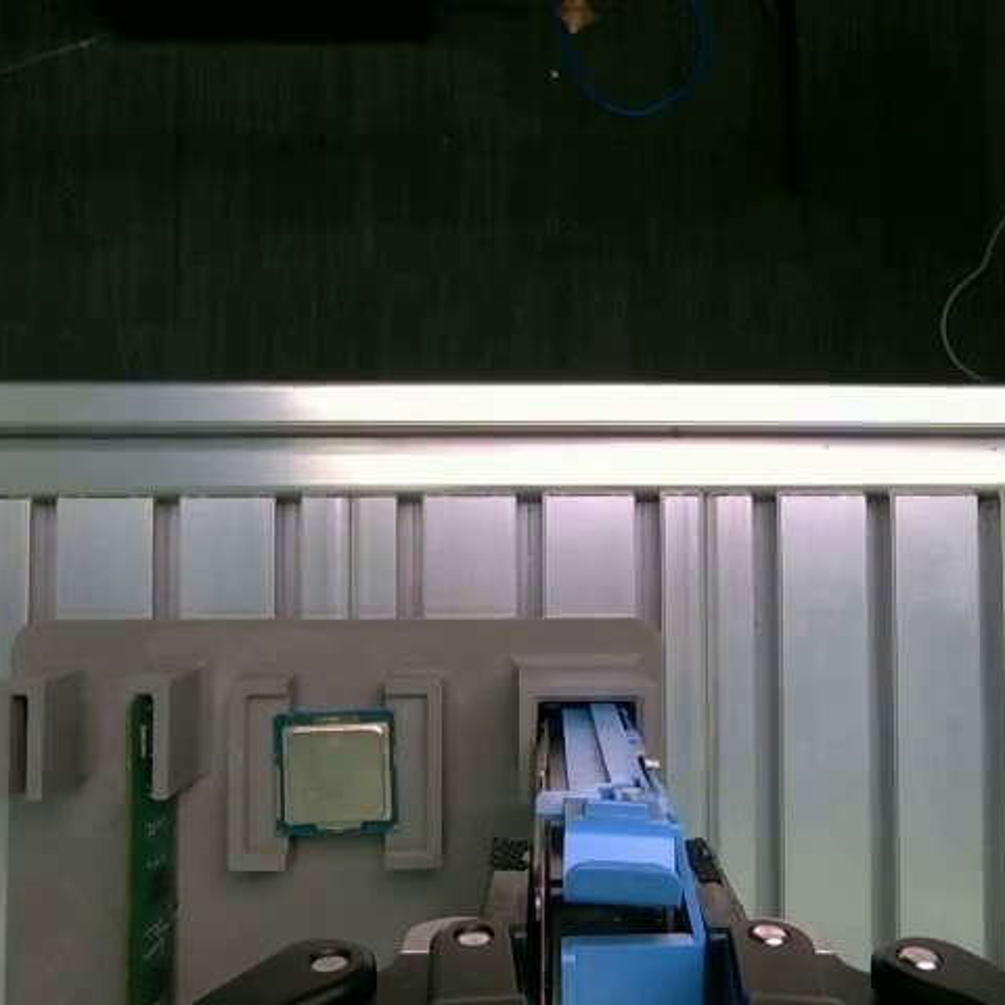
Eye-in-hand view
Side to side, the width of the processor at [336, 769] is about 3.5 cm.
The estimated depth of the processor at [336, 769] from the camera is 24.8 cm.
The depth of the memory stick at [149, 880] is 24.3 cm.
